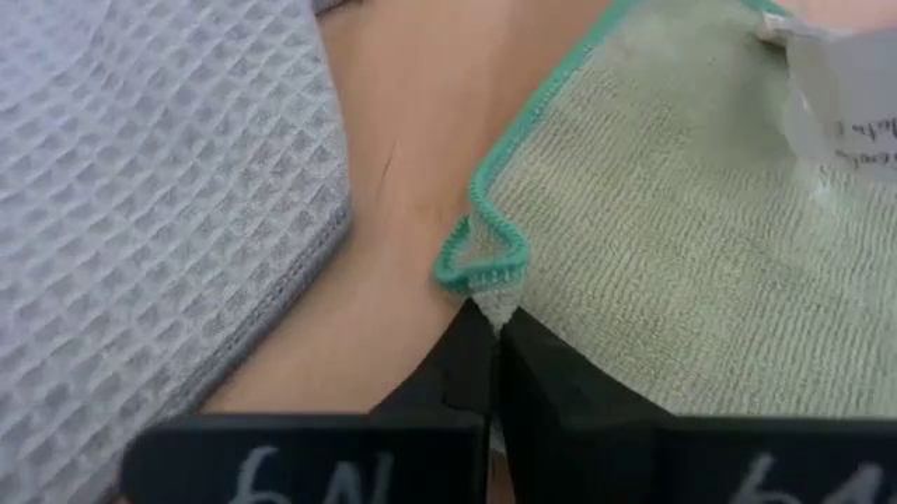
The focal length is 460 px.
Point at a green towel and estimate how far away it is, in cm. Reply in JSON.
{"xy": [693, 251], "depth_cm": 11.9}
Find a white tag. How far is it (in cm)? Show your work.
Location: (861, 147)
Edges: (840, 35), (840, 164)
Size in pixels = 164 − 35 = 129 px
Real size ≈ 3.5 cm
Depth = focal length × real size ÷ size in pixels = 460 × 3.5 ÷ 129 = 12.5 cm
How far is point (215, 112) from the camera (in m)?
0.115
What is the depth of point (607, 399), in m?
0.063
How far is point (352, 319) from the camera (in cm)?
10.7
